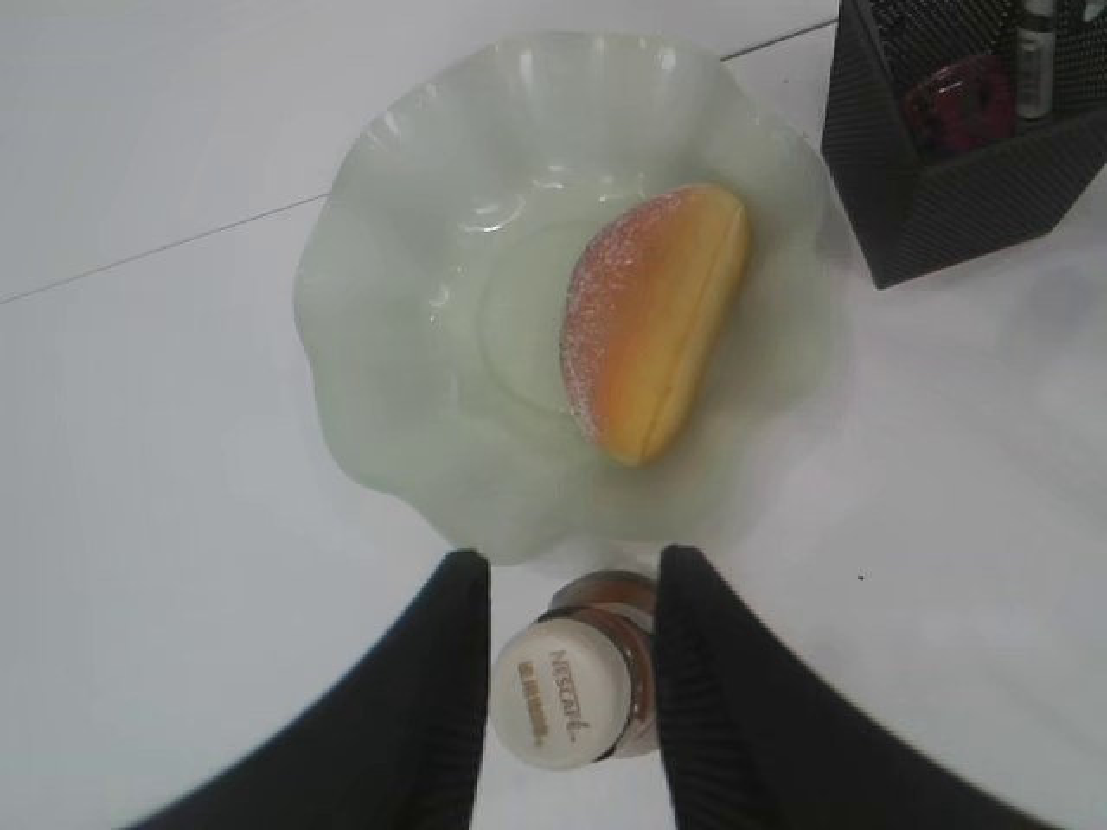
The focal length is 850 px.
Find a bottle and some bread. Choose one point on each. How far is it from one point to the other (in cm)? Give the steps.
Bottle: pixel (571, 690), depth ≈ 18.9 cm
Bread: pixel (659, 275), depth ≈ 31.7 cm
Gap in the image plane ≈ 11.4 cm
Depth gap = 31.7 − 18.9 = 12.8 cm
Straight-line distance = √(gap in the image plane² + depth gap²) = √(11.4² + 12.8²) = 17.1 cm
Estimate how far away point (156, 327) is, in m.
0.440
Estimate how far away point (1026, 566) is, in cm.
32.2
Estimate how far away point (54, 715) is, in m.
0.406
